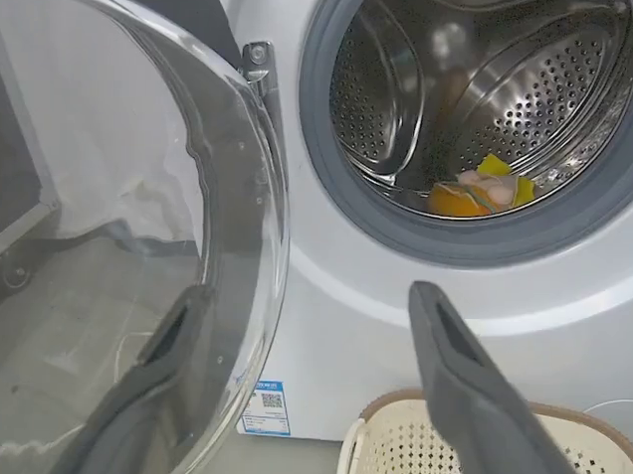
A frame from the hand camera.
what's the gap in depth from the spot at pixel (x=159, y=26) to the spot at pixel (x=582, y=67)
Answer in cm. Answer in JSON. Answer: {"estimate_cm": 47.6}
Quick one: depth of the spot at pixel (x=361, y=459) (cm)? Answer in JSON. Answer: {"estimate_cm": 53.1}
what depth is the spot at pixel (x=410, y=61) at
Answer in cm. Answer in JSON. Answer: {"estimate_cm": 78.0}
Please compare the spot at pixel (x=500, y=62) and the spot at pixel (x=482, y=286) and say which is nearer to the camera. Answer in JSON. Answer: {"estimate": "spot at pixel (x=482, y=286)"}
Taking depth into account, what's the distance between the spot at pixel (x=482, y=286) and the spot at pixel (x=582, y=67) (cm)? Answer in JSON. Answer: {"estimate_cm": 40.1}
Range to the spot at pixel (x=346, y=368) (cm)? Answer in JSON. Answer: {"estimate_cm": 59.1}
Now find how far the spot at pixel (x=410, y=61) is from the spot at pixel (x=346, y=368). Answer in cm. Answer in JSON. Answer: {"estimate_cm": 49.2}
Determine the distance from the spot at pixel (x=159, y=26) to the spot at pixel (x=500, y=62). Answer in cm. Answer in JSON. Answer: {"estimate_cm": 66.5}
